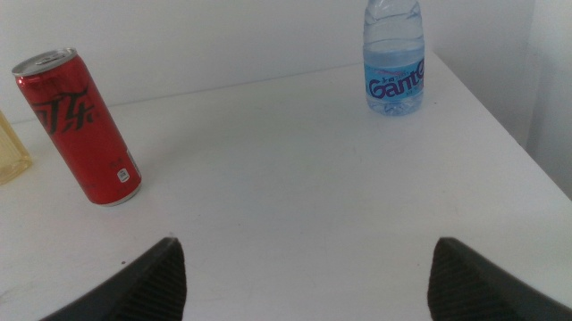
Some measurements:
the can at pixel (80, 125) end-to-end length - 6.1 inches
